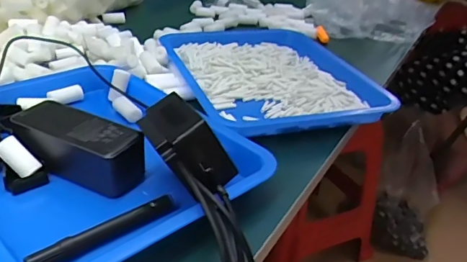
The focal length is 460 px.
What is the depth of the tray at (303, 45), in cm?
67.0
